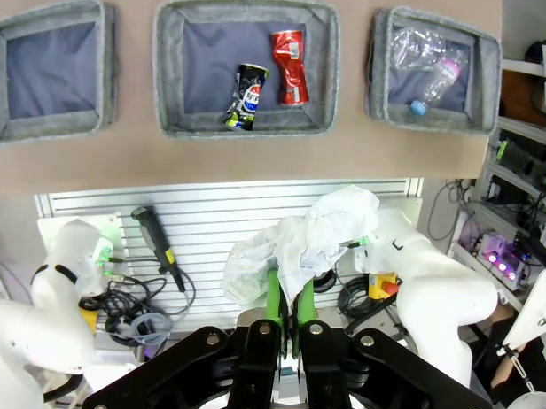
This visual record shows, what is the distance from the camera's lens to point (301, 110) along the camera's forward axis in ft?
1.834

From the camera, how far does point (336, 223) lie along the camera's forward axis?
0.141 meters

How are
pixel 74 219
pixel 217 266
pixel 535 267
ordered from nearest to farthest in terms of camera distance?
pixel 74 219, pixel 217 266, pixel 535 267

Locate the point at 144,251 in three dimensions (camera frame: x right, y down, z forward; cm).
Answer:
(-32.9, 12.0, 77.3)

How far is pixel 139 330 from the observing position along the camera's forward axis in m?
0.863

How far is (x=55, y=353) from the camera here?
40.6cm

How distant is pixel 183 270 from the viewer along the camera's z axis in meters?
0.831

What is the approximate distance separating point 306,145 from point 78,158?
435 millimetres

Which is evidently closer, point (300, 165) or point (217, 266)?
point (300, 165)

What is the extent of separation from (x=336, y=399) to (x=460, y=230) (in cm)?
219.0

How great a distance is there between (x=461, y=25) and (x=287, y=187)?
541mm

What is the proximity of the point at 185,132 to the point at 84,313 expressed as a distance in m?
0.668

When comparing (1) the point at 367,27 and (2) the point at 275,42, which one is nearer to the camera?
(2) the point at 275,42

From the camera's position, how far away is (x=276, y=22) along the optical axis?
0.488 meters

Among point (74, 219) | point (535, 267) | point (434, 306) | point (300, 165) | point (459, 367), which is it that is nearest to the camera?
point (459, 367)

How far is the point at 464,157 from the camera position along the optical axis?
26.45 inches

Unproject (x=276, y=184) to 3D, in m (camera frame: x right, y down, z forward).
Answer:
(0.010, -0.048, 0.779)

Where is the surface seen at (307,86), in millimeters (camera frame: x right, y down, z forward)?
(59, -207, 537)

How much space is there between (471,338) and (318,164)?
101.41 inches

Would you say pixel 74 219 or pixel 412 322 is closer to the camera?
pixel 412 322

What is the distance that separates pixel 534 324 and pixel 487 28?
1688mm

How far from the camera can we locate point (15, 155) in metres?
0.492

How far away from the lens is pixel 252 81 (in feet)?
1.589
